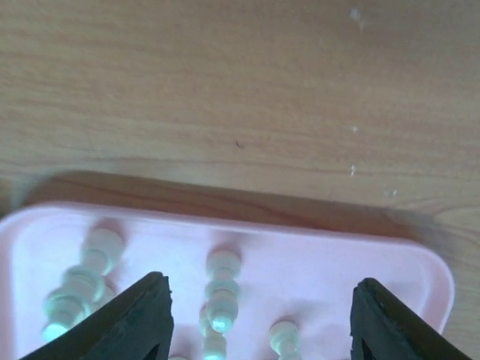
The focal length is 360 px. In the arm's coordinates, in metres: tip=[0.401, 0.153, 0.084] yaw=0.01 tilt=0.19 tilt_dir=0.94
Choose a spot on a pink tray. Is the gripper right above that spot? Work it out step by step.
Pink tray: pixel (301, 274)
Spot straight below the gripper: (248, 195)
Gap right in the image ≈ 0.027 m
Gap up in the image ≈ -0.042 m
Image right, in the arm's axes = (cos(yaw), sin(yaw)) = (cos(0.01), sin(0.01)) = (1.000, 0.010)
Image up, in the arm's axes = (-sin(yaw), cos(yaw)) = (-0.010, 1.000)
Move = gap right × image right + gap up × image up = 0.027 × (1.000, 0.010) + (-0.042) × (-0.010, 1.000) = (0.027, -0.042) m
Goal = tip + move = (0.401, 0.153) + (0.027, -0.042) = (0.428, 0.111) m
Distance to move = √(0.027² + (-0.042)²) = 0.050 m
Lined up (within 0.02 m)? 0.050 ≥ 0.02, so no
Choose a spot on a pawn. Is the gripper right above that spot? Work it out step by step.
Pawn: pixel (283, 332)
Spot straight below the gripper: (248, 195)
Gap right in the image ≈ 0.017 m
Gap up in the image ≈ -0.072 m
Image right, in the arm's axes = (cos(yaw), sin(yaw)) = (cos(0.01), sin(0.01)) = (1.000, 0.010)
Image up, in the arm's axes = (-sin(yaw), cos(yaw)) = (-0.010, 1.000)
Move = gap right × image right + gap up × image up = 0.017 × (1.000, 0.010) + (-0.072) × (-0.010, 1.000) = (0.018, -0.072) m
Goal = tip + move = (0.401, 0.153) + (0.018, -0.072) = (0.419, 0.081) m
Distance to move = √(0.018² + (-0.072)²) = 0.074 m
Lined up (within 0.02 m)? 0.074 ≥ 0.02, so no
